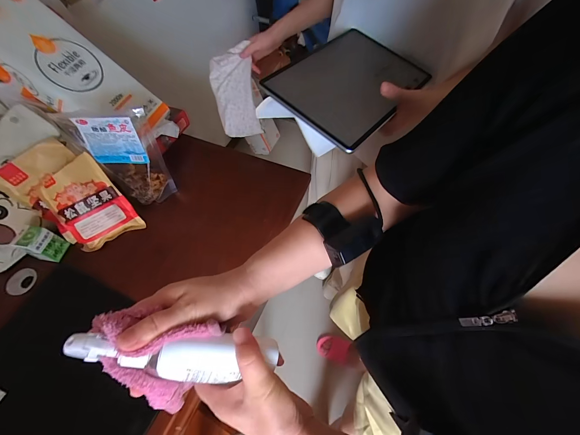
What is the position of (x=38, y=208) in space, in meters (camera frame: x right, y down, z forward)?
(-0.526, -0.019, 0.562)

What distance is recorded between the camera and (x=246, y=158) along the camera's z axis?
741mm

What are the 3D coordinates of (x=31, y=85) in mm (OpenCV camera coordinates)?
(-518, -264, 539)

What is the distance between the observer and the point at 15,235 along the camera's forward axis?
54.5cm

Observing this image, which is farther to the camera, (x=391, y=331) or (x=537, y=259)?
(x=391, y=331)

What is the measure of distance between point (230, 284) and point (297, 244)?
0.084 meters

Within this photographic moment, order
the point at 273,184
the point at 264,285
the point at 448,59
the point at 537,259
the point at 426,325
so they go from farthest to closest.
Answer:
the point at 273,184
the point at 448,59
the point at 264,285
the point at 426,325
the point at 537,259

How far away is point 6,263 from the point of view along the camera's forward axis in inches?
21.58

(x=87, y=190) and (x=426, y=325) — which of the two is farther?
(x=87, y=190)

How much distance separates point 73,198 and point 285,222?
46.1 centimetres

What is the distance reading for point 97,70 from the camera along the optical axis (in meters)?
0.598

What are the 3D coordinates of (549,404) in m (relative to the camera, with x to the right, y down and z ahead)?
(0.157, 0.113, 0.162)

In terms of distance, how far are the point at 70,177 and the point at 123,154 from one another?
0.389ft

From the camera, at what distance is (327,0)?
1.843 feet

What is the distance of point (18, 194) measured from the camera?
0.550 meters

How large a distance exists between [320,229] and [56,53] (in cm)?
66.6

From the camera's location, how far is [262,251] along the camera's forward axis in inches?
11.61

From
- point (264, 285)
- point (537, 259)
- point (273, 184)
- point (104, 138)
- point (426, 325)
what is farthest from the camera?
point (273, 184)

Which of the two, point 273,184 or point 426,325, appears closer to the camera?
point 426,325

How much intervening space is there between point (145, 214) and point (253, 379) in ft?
1.748

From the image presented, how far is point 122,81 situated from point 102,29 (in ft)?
1.048

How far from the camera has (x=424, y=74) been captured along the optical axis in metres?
0.445

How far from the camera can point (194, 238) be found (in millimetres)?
675
